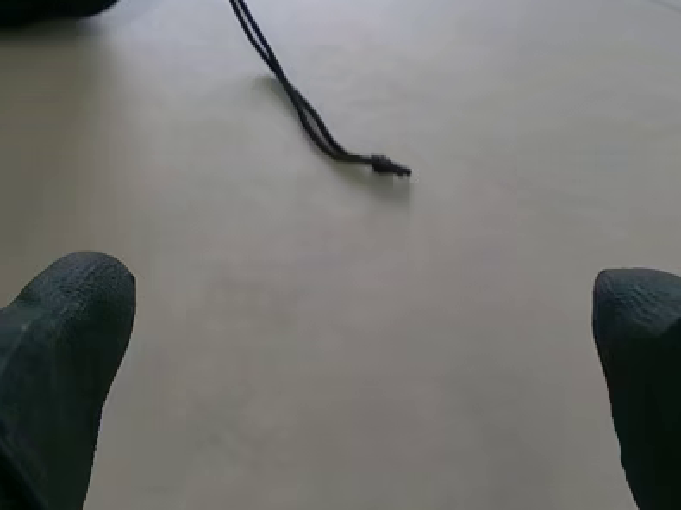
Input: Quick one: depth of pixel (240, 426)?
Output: ~15.4 cm
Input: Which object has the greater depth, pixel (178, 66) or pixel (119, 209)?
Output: pixel (178, 66)
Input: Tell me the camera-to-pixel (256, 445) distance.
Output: ~15.2 cm
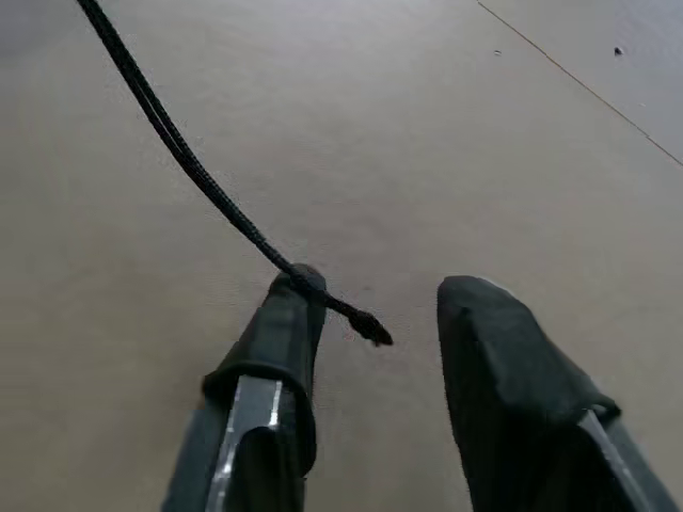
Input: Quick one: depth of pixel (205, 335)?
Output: ~10.3 cm
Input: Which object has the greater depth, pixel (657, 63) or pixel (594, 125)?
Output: pixel (657, 63)
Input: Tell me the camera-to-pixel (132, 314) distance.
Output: ~10.3 cm
